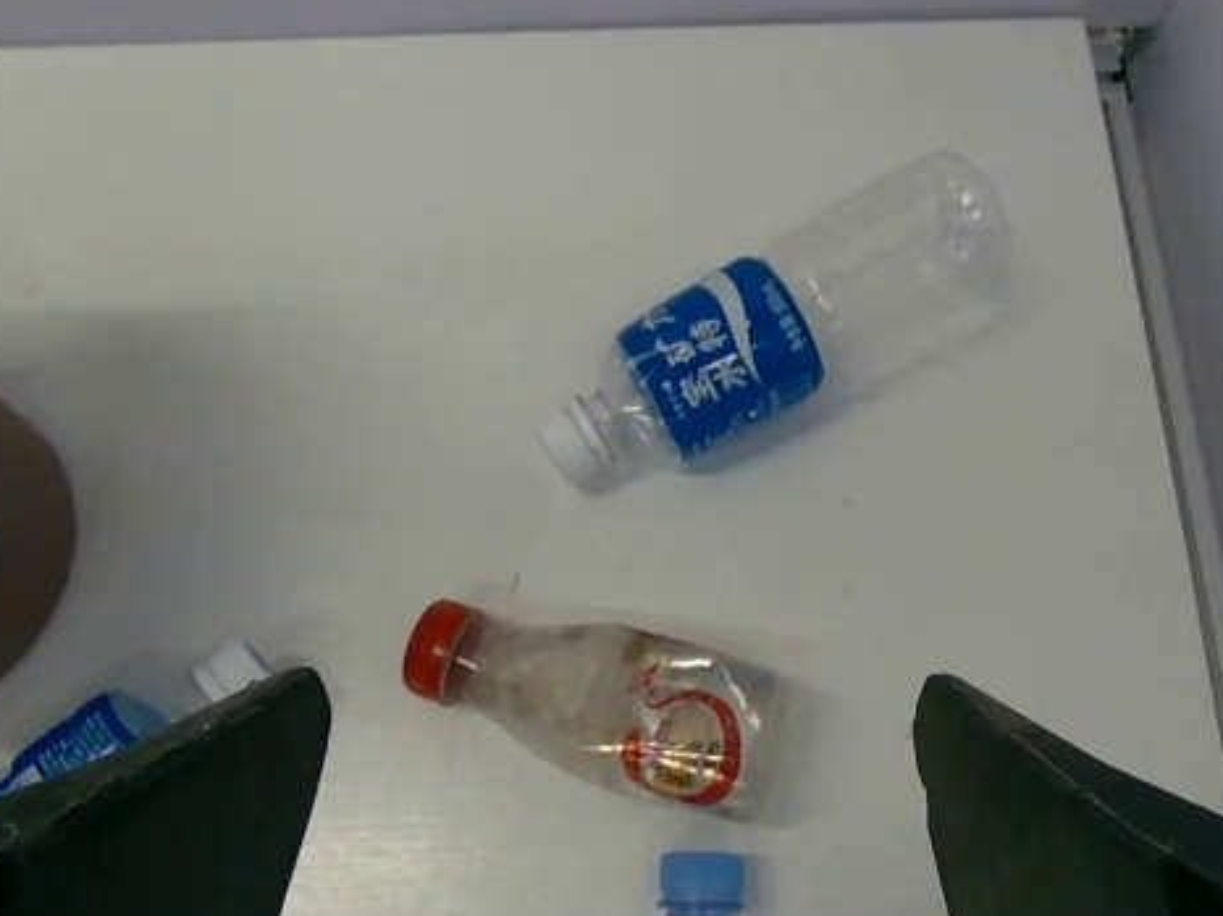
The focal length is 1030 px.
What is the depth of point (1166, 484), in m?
0.451
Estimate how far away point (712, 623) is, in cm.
43.3
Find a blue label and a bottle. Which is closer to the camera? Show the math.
Blue label: at (723, 355), depth ≈ 40.5 cm
Bottle: at (885, 282), depth ≈ 48.1 cm
Comparison: 40.5 < 48.1
Closer to the camera: blue label
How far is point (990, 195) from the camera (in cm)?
48.6
